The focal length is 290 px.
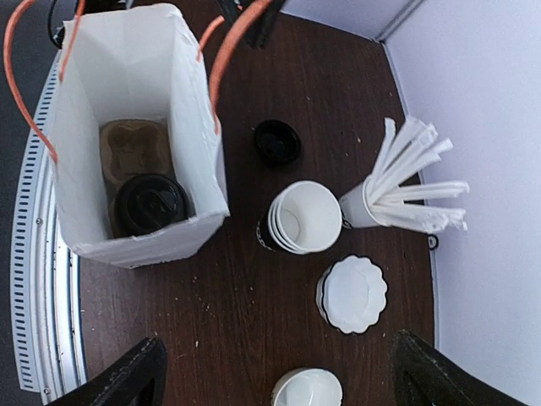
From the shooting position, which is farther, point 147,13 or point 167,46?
point 167,46

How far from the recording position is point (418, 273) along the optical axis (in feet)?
1.87

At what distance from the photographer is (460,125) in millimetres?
554

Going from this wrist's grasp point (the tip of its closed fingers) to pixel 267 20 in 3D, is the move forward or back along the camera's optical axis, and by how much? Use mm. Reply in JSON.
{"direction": "forward", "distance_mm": 91}

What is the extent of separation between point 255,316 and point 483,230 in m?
0.49

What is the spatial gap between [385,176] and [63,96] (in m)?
0.43

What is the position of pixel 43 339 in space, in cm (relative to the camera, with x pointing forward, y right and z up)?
(30.4, -35.5, -21.3)

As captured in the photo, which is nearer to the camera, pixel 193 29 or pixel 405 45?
pixel 193 29

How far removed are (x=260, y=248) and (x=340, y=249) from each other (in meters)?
0.15

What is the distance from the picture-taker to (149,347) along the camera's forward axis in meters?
0.08

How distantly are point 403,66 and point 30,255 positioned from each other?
976 millimetres

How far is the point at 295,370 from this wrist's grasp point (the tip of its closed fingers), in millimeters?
367

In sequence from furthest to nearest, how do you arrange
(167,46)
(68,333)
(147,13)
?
1. (68,333)
2. (167,46)
3. (147,13)

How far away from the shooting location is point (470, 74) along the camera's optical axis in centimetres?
51.1

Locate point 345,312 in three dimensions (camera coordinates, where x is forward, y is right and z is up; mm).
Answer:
(478, 126, -200)

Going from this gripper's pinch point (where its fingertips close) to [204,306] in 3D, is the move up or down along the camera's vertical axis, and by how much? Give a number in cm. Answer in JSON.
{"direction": "down", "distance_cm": 10.8}

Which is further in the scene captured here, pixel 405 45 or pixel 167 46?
pixel 405 45

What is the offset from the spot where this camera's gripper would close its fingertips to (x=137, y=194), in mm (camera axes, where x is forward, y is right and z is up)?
(206, -156, 62)

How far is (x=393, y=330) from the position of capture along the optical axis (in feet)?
1.68

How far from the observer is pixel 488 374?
41.7cm

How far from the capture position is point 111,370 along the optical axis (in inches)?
2.51

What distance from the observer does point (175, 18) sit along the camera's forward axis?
227mm

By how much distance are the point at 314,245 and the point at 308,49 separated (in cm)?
49.7

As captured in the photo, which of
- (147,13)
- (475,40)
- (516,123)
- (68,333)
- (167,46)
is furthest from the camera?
(475,40)

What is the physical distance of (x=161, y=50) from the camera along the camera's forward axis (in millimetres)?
266

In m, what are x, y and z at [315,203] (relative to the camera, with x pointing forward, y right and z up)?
(0.393, 0.057, -0.003)

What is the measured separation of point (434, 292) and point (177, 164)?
0.62 m
